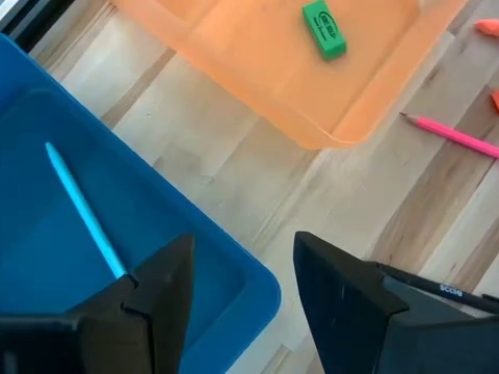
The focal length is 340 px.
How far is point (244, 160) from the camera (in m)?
0.274
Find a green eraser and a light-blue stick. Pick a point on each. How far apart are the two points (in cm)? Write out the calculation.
Green eraser: pixel (324, 29), depth: about 27.7 cm
Light-blue stick: pixel (87, 212), depth: about 26.1 cm
Offset in the image plane: about 24.2 cm
Depth offset = 27.7 - 26.1 = 1.6 cm
Distance = sqrt(offset in the image plane^2 + depth offset^2) = sqrt(24.2^2 + 1.6^2) = 24.3 cm
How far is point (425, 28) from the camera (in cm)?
25.8
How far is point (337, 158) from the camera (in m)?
0.276
